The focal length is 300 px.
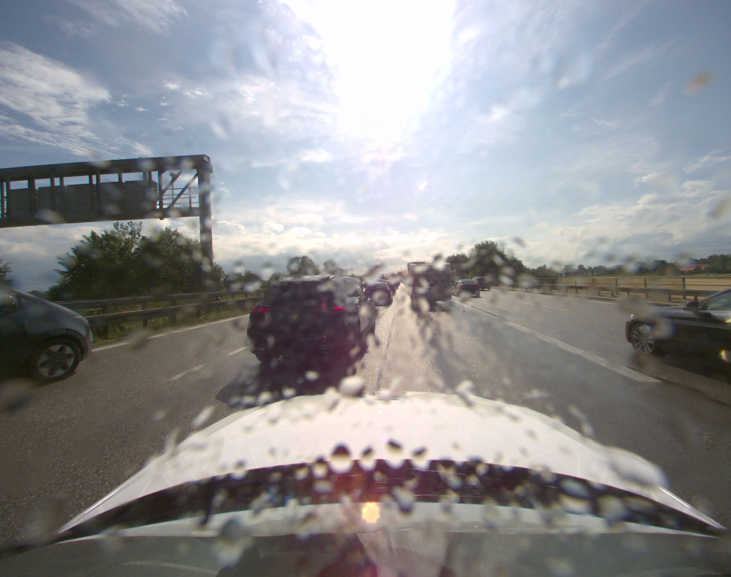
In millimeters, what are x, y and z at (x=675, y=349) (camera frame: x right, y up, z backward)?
(4975, -957, -4588)

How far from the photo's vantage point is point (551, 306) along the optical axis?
14073 mm

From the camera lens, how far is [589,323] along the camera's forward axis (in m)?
8.78

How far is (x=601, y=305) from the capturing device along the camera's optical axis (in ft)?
45.8

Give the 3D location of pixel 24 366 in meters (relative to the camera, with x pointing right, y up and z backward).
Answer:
(-5.02, -1.12, -4.71)

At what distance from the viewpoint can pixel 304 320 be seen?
4.77 m

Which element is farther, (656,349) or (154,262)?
(154,262)

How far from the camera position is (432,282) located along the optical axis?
15782 mm

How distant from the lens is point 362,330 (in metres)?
7.03

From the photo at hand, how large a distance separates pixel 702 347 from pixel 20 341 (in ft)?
32.4

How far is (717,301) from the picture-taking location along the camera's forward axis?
13.1 feet

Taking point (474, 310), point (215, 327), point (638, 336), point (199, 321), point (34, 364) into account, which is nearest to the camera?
point (34, 364)

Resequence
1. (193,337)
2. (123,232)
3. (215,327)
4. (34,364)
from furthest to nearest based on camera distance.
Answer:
(123,232), (215,327), (193,337), (34,364)

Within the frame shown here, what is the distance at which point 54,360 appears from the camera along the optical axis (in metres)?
5.07

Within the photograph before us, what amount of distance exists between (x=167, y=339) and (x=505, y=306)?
47.1 ft

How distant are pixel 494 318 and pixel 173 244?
4576cm

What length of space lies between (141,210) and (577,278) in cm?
2988

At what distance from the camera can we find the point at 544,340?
267 inches

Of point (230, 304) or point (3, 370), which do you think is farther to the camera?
point (230, 304)

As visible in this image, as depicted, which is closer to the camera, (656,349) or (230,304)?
(656,349)

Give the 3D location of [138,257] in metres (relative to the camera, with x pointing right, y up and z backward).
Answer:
(-28.52, 3.99, -39.12)

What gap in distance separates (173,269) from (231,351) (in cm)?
4624

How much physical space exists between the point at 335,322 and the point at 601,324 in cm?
846
